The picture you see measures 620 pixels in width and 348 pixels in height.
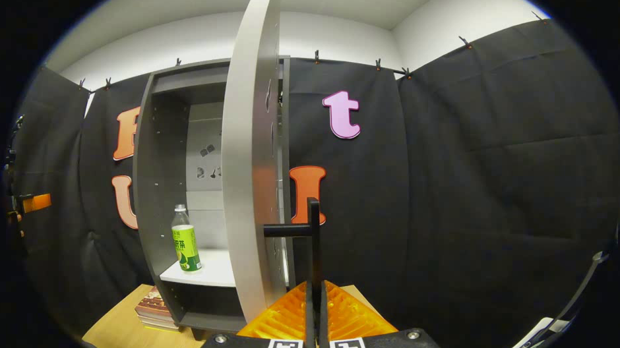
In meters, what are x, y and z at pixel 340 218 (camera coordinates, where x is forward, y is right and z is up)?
(0.815, 0.119, -0.199)

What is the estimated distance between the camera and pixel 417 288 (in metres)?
0.763

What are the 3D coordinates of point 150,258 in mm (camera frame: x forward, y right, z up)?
(257, -272, -155)

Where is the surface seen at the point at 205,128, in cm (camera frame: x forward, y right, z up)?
(45.1, -24.7, 12.5)

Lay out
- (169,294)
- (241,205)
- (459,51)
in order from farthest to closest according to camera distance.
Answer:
(459,51) > (169,294) > (241,205)

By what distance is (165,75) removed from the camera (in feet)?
0.929

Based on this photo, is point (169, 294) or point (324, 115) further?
point (324, 115)

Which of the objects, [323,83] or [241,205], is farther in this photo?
[323,83]

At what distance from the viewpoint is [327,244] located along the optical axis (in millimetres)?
808

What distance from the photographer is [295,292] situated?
0.113 m

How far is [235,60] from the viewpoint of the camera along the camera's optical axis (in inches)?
4.13

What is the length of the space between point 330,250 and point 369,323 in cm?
79.0

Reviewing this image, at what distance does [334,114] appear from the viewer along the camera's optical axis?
0.822 metres

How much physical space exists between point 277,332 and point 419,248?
3.116 ft

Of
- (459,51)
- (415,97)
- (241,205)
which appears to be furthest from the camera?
(415,97)

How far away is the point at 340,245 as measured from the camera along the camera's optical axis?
0.813 meters

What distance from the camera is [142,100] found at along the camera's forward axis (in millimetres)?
269

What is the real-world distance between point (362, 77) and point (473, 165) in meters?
0.636

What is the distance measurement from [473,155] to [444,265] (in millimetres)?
504

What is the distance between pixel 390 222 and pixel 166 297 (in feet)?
2.780

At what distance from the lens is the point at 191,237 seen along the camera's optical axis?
32.4 cm

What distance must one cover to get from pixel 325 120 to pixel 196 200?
586mm
